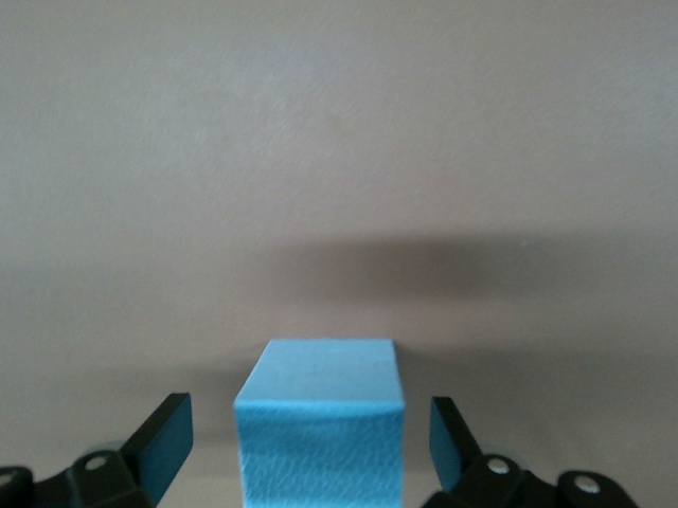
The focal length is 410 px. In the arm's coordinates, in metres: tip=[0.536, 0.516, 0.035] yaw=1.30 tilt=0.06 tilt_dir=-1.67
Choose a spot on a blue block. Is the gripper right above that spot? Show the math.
Blue block: at (319, 404)
Where the gripper would land: (314, 404)
Error right in the image: about 0.005 m
Error up in the image: about 0.013 m
Image right, in the arm's axes = (cos(yaw), sin(yaw)) = (cos(1.30), sin(1.30)) = (0.267, 0.964)
Image up, in the arm's axes = (-sin(yaw), cos(yaw)) = (-0.964, 0.267)
Move = error right * image right + error up * image up = 0.005 * (0.267, 0.964) + 0.013 * (-0.964, 0.267) = (-0.011, 0.008) m
New position = tip + move = (0.536, 0.516) + (-0.011, 0.008) = (0.525, 0.524) m
Length of the move = sqrt((-0.011)^2 + 0.008^2) = 0.014 m
Lined up (within 0.02 m)? 0.014 < 0.02, so yes
